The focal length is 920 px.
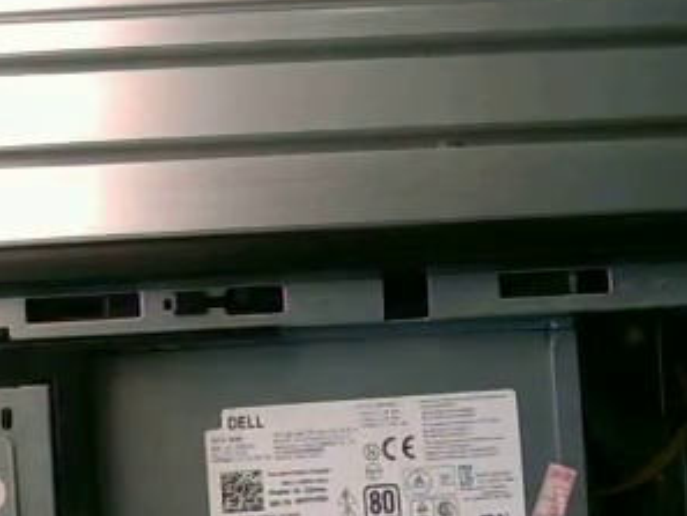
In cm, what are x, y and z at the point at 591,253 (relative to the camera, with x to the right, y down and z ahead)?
(5.8, 0.0, 22.8)

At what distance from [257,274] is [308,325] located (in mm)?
17

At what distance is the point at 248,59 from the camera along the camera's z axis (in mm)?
399

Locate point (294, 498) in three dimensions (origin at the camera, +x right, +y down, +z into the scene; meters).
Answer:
(-0.012, 0.058, 0.218)

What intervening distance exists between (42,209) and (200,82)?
0.085 m

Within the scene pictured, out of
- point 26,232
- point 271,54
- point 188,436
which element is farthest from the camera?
point 271,54

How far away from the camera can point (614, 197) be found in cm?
41.3

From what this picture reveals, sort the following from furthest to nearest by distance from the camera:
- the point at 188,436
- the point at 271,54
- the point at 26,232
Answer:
1. the point at 271,54
2. the point at 26,232
3. the point at 188,436

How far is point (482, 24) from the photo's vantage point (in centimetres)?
41.8

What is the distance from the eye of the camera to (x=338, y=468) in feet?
0.725

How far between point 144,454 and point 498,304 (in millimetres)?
91

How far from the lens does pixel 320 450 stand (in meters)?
0.221

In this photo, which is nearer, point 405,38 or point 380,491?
point 380,491

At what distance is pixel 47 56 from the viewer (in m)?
0.386

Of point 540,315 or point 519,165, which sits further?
point 519,165

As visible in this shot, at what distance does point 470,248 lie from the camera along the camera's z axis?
223 millimetres

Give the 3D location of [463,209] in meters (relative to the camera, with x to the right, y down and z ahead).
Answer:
(0.049, -0.019, 0.403)

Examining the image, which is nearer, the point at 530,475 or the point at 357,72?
the point at 530,475

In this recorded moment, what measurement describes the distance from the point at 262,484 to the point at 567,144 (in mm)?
249

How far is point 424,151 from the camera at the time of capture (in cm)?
40.5

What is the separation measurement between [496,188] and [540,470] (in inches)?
7.71

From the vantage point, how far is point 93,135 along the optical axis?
1.259 ft

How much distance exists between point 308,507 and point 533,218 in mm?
87
